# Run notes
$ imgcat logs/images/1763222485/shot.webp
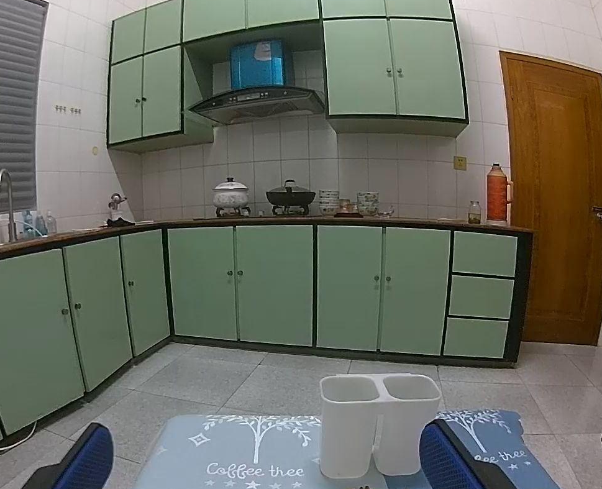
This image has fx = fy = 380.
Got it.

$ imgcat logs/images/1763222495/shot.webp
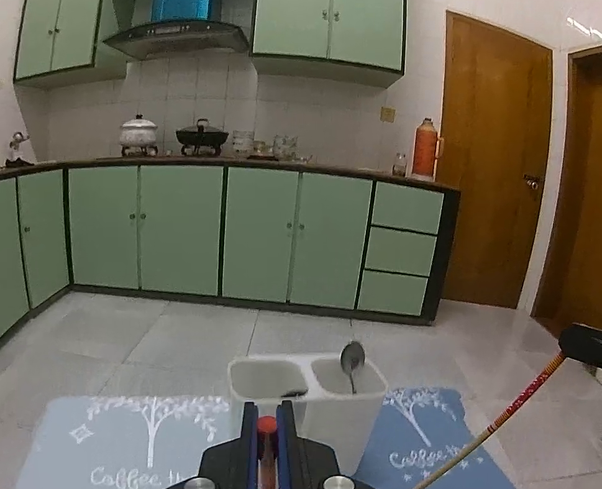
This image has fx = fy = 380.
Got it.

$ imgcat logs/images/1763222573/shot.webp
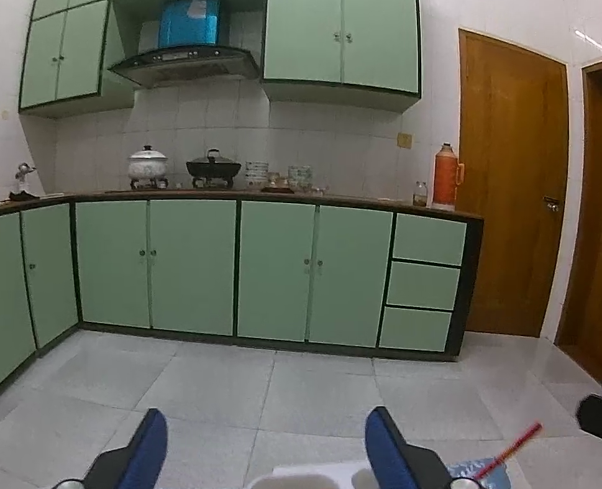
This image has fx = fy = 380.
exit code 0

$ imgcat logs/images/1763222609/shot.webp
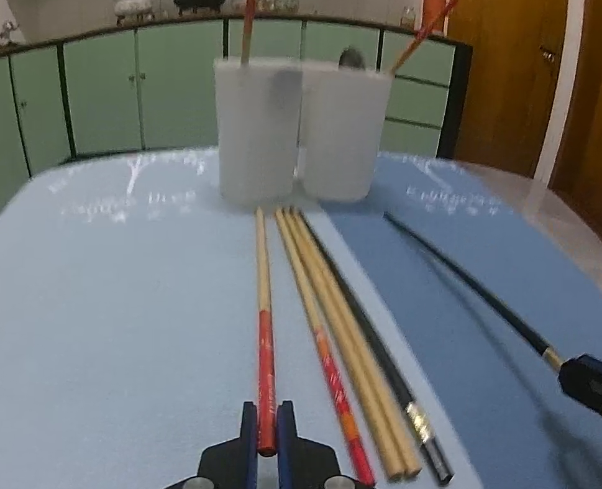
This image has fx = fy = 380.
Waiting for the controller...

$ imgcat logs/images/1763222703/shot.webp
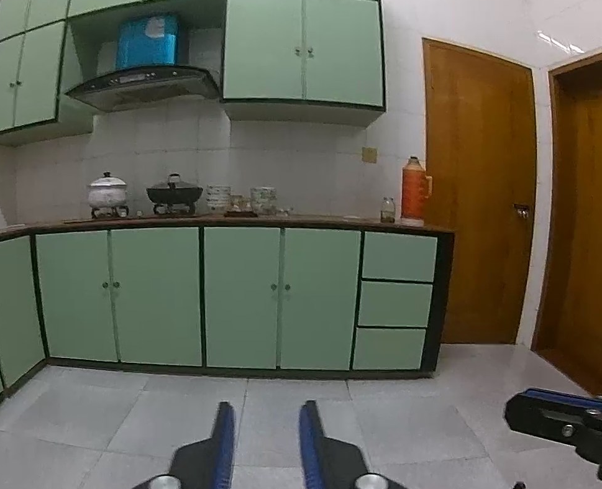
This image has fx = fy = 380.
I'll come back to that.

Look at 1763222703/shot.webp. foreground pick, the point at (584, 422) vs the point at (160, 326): point at (584, 422)
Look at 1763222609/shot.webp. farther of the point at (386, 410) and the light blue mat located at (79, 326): light blue mat located at (79, 326)
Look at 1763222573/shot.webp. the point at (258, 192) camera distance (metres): 1.81
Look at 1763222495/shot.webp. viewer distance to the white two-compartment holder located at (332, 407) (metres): 0.32
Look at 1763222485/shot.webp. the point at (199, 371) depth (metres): 1.89
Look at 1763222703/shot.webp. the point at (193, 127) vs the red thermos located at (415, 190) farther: point at (193, 127)
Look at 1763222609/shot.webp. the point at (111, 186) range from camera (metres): 0.35
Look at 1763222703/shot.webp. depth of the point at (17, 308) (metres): 1.47
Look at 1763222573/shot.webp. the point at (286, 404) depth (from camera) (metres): 1.41
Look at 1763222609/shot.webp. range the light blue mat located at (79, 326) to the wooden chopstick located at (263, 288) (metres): 0.11
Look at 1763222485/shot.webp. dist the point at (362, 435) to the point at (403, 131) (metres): 2.21
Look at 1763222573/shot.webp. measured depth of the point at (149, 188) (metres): 1.98
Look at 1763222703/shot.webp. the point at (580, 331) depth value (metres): 2.00
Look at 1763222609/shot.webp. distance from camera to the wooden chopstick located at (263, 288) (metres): 0.22
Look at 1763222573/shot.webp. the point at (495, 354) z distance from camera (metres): 2.04
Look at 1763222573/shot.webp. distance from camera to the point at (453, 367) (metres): 1.83
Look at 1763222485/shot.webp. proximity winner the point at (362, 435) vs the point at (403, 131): point at (362, 435)
